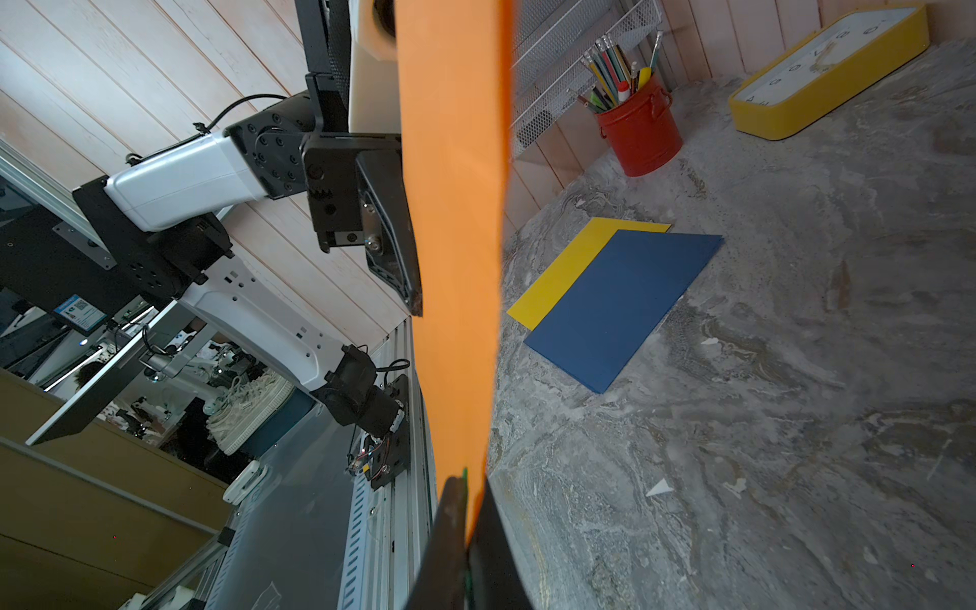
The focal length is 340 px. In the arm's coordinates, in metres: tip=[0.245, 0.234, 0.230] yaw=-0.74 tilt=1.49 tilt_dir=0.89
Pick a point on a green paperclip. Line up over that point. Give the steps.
Green paperclip: pixel (469, 584)
Where the gripper would land: below the picture
Gap right in the picture ≈ 0.009 m
Gap up in the picture ≈ -0.025 m (as if seen from straight overhead; perspective puts the point's pixel above the landing spot)
Picture right, in the arm's axes = (cos(yaw), sin(yaw)) = (cos(-0.74), sin(-0.74)) = (0.738, -0.674)
Picture up, in the arm's axes = (-sin(yaw), cos(yaw)) = (0.674, 0.738)
Move = gap right × picture right + gap up × picture up = 0.009 × (0.738, -0.674) + (-0.025) × (0.674, 0.738) = (-0.010, -0.025) m
New position = tip + move = (0.245, 0.234) + (-0.010, -0.025) = (0.235, 0.209) m
Distance to move = √((-0.010)² + (-0.025)²) = 0.027 m
Lined up before the move (within 0.02 m)? 0.027 ≥ 0.02, so no
